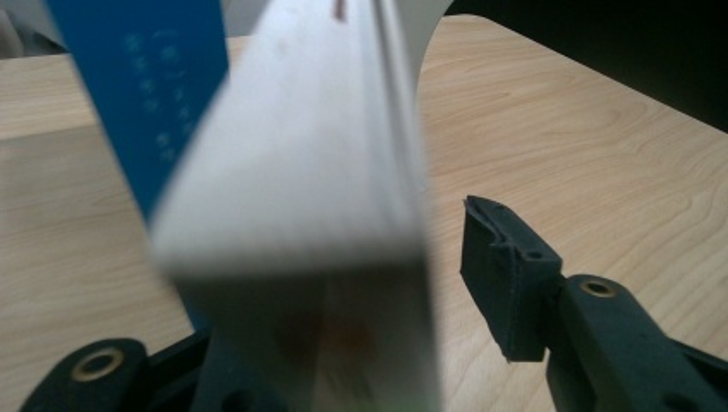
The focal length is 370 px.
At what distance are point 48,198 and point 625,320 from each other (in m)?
0.234

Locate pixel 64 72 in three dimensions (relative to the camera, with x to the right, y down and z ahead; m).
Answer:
(-0.217, -0.096, 0.267)

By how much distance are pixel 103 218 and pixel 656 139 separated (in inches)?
14.92

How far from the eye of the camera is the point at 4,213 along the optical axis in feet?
0.566

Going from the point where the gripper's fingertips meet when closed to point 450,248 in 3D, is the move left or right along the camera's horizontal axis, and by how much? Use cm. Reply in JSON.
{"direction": "right", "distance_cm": 3.3}

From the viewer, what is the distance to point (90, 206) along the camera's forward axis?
0.181 metres

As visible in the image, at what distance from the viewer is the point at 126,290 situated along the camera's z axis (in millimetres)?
151

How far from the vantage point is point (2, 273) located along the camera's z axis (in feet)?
0.495

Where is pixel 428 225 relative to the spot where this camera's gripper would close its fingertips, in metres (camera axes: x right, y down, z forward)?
(0.024, 0.003, 0.083)

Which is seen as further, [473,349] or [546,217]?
[546,217]

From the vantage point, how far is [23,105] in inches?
9.19

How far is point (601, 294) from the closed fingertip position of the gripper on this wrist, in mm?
58

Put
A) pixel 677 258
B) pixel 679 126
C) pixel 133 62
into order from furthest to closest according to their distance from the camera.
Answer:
pixel 679 126 > pixel 677 258 > pixel 133 62

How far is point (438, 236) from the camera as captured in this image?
19.2 centimetres

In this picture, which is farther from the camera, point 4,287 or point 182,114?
point 4,287

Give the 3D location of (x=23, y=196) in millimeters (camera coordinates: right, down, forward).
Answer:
(-167, -5, 181)

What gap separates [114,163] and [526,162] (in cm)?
25.0

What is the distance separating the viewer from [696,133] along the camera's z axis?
309 mm

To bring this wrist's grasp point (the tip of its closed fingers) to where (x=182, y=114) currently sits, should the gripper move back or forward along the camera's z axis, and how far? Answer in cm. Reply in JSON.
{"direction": "back", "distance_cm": 3.2}

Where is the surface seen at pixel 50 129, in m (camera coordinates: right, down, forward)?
(-0.187, -0.046, 0.220)

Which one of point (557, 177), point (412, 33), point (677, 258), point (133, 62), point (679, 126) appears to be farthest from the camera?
point (679, 126)

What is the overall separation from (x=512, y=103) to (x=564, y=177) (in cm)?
9.4

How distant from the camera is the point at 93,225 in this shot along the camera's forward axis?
0.567ft

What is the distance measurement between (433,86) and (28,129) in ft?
0.915

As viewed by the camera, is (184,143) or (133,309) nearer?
(184,143)

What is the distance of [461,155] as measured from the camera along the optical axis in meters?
0.245

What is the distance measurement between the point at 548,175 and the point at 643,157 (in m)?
0.091
